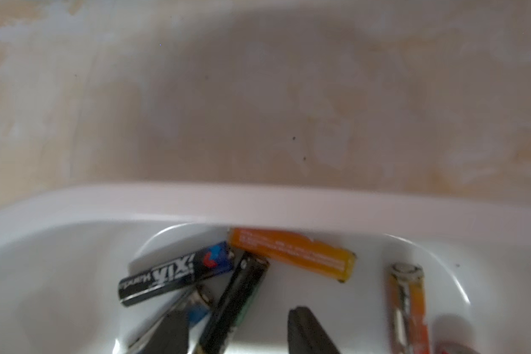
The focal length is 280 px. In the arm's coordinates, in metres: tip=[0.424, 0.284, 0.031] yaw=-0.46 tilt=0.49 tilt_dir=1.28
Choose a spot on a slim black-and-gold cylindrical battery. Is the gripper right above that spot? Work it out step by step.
Slim black-and-gold cylindrical battery: pixel (228, 316)
Going straight down, the gripper lands at: (237, 327)
Gap right in the image ≈ -0.004 m
Gap up in the image ≈ 0.004 m
Image right, in the arm's axes = (cos(yaw), sin(yaw)) = (cos(-0.46), sin(-0.46)) = (0.896, -0.444)
Image up, in the arm's axes = (-sin(yaw), cos(yaw)) = (0.444, 0.896)
Move = gap right * image right + gap up * image up = -0.004 * (0.896, -0.444) + 0.004 * (0.444, 0.896) = (-0.002, 0.005) m
Goal = tip + move = (0.424, 0.284) + (-0.002, 0.005) = (0.422, 0.289) m
Length of the move = sqrt((-0.002)^2 + 0.005^2) = 0.005 m
Lined up (within 0.02 m)? 0.005 < 0.02, so yes
